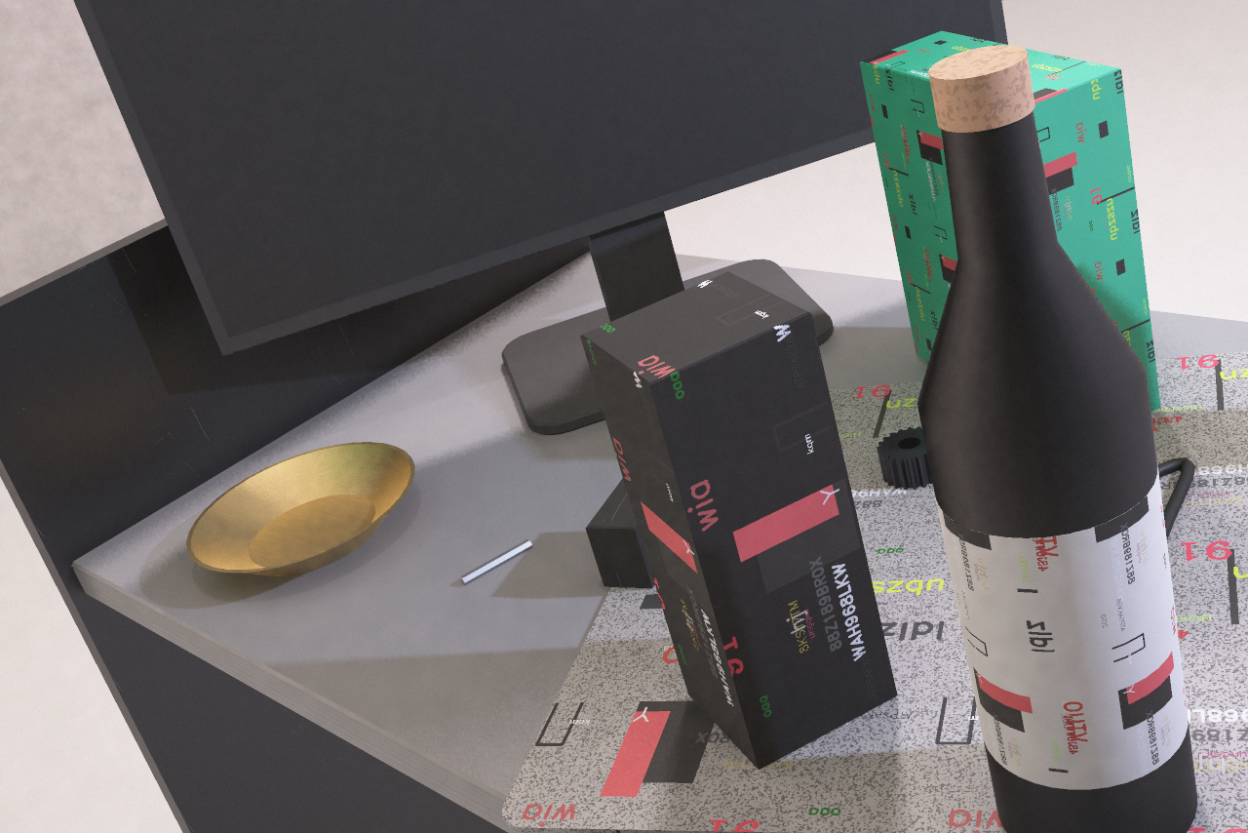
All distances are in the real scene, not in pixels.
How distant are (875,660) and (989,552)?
0.553 ft

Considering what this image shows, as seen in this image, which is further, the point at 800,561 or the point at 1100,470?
the point at 800,561

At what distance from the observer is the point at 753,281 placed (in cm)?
113.3

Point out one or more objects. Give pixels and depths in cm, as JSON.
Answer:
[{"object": "bottle", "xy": [1048, 493], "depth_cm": 49.6}, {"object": "monitor", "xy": [480, 144], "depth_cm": 100.6}]

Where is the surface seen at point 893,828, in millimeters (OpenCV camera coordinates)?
(109, 166, 616)

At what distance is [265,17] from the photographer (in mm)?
947

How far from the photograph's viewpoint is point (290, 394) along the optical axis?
1133 mm

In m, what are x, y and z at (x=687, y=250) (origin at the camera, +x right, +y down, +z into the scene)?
(0.132, -0.345, 3.166)

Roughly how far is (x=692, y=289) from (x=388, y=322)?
0.570 m

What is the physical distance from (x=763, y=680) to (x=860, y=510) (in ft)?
0.662

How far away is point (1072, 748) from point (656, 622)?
0.283 m

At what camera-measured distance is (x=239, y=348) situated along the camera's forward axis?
1.027 meters

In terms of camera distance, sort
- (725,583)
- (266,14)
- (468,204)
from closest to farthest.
(725,583), (266,14), (468,204)

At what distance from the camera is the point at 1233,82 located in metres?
3.198

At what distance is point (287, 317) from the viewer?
102.5 cm

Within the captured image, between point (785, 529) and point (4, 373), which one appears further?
point (4, 373)

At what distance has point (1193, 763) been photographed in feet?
1.983

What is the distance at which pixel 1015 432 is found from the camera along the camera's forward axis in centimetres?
48.9
